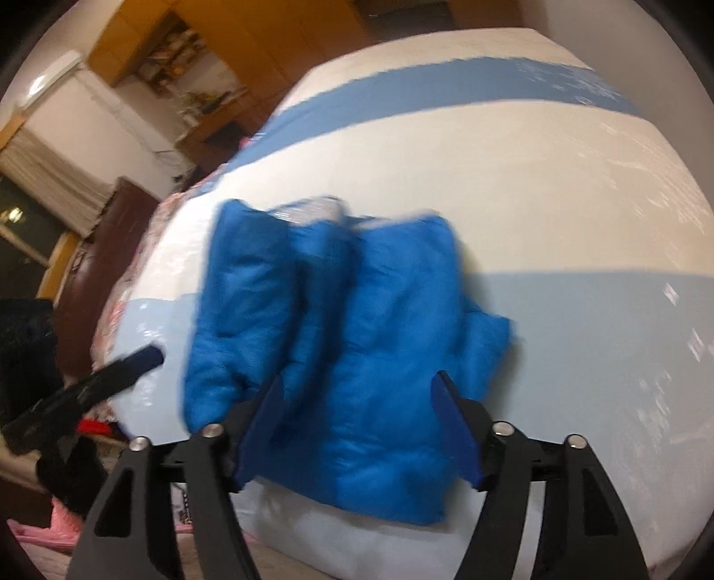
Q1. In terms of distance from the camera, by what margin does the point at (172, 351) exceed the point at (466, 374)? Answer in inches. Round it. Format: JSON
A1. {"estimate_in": 8}

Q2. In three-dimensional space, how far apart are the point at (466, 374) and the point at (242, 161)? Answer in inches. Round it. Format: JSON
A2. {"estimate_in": 26}

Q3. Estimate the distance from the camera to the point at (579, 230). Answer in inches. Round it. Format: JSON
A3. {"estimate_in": 8}

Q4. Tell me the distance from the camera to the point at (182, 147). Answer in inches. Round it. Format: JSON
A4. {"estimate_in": 76}

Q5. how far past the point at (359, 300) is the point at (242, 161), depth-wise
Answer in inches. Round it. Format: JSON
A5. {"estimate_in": 14}

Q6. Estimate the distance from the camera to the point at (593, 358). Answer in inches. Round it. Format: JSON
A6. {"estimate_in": 6}

